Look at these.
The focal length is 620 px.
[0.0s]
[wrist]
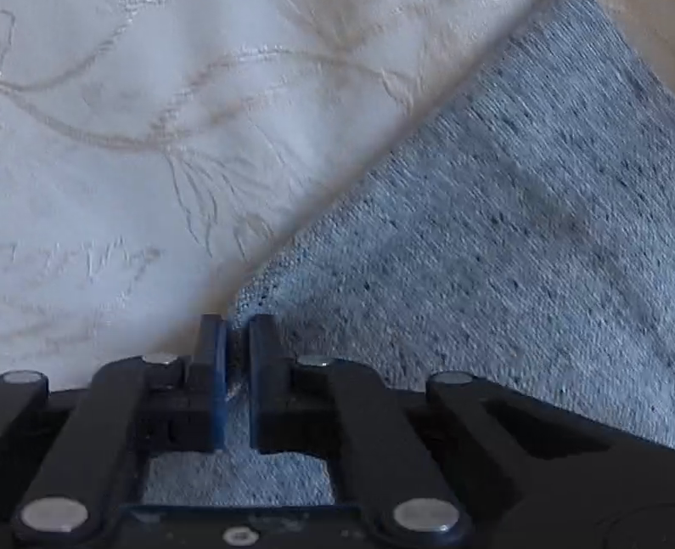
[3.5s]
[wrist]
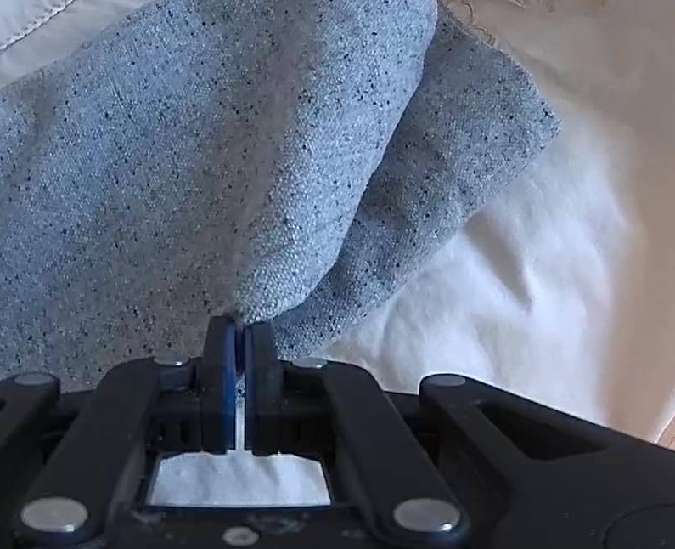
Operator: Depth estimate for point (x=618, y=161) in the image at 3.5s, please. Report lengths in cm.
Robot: 28.7
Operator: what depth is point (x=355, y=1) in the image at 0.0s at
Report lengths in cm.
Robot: 13.5
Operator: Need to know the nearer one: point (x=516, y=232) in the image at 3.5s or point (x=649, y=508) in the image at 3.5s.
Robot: point (x=649, y=508) in the image at 3.5s
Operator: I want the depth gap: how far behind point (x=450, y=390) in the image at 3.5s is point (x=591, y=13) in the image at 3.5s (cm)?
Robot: 18.3
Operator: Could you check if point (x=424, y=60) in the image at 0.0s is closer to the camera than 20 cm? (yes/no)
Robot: Yes.
